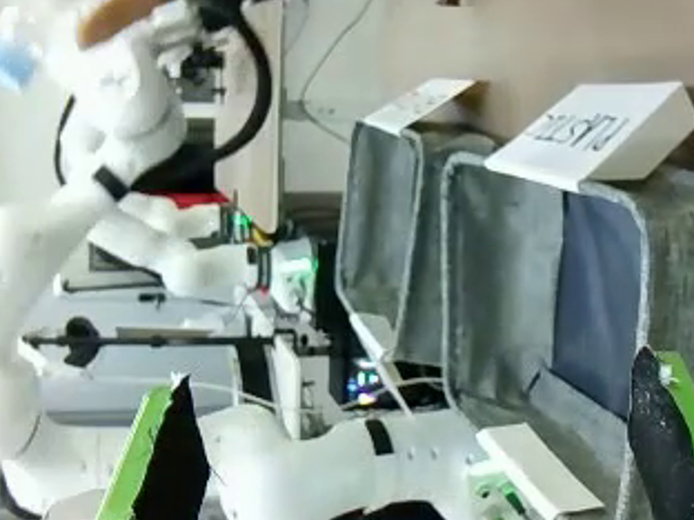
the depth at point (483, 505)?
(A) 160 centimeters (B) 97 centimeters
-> (B)
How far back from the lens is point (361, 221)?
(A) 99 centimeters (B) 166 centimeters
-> (A)
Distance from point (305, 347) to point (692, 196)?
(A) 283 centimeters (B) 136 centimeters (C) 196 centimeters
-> (C)
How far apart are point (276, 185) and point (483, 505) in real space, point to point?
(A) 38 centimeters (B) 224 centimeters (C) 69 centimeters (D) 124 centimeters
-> (D)
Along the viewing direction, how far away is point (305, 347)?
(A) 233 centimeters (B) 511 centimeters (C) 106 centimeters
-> (A)
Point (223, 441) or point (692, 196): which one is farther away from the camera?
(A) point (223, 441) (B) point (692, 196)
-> (A)
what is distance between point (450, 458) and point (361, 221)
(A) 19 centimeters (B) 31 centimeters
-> (B)
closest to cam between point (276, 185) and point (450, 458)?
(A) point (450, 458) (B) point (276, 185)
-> (A)
